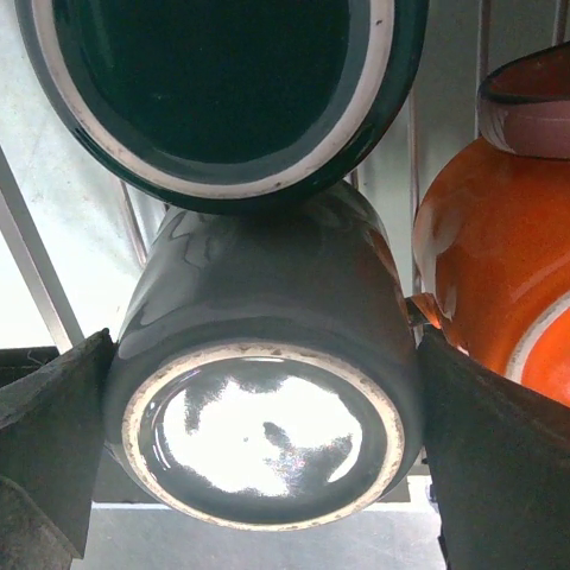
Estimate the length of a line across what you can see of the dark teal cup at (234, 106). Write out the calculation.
Real size ~ 7.2 cm
Edge pixels: (54, 106), (399, 106)
Size in pixels = 399 - 54 = 345 px
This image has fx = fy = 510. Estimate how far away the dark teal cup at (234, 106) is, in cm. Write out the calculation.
Depth = focal length * real size / size in pixels = 510 * 7.2 / 345 = 10.6 cm
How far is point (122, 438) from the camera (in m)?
0.119
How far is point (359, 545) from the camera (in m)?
0.398
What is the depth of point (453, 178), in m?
0.180
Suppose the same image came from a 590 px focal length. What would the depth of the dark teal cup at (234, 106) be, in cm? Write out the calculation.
Depth = focal length * real size / size in pixels = 590 * 7.2 / 345 = 12.3 cm
